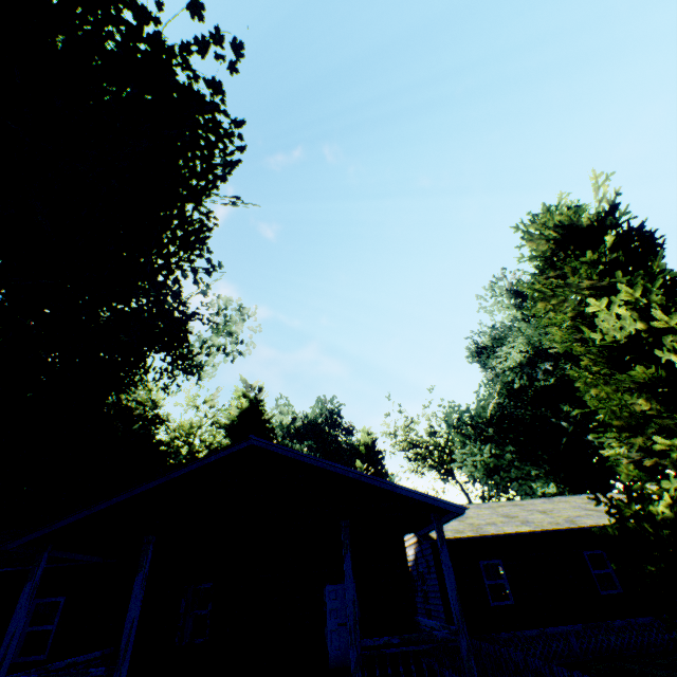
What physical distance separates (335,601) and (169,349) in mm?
20203

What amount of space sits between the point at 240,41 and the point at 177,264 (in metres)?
10.3

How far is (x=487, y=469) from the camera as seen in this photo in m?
35.9

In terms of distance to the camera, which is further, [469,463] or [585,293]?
[469,463]

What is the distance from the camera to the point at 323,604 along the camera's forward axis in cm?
1186

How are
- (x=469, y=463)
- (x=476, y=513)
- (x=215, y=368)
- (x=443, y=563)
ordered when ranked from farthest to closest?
(x=469, y=463) > (x=215, y=368) > (x=476, y=513) > (x=443, y=563)

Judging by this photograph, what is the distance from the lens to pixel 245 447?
9.94m

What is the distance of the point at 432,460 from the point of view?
56250 millimetres

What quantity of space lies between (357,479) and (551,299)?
306 inches

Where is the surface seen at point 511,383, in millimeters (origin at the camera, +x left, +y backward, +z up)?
(-15344, -30031, -3989)

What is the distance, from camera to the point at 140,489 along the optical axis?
877 cm

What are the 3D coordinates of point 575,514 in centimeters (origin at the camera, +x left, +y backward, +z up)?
(-1207, -1720, -895)

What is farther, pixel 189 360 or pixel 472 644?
pixel 189 360

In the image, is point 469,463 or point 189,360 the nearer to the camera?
point 189,360

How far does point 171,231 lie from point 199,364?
46.9ft

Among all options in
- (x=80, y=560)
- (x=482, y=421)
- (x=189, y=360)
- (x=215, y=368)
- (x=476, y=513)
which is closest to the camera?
(x=80, y=560)

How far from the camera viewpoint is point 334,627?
453 inches

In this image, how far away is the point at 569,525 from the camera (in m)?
15.4

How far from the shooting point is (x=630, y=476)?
7.49 m

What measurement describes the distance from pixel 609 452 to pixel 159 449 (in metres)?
29.0

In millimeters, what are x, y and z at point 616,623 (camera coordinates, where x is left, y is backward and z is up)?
(-11606, -14148, -11916)

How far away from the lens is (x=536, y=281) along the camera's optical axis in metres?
11.4

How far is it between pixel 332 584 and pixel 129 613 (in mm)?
6911
